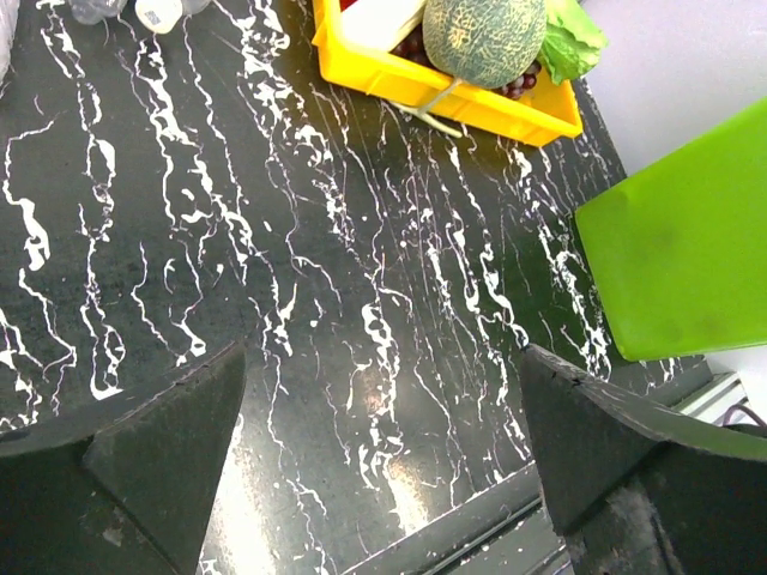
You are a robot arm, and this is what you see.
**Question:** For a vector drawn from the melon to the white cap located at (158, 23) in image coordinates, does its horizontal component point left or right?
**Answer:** Left

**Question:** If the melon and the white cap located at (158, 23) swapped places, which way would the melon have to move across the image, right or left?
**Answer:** Left

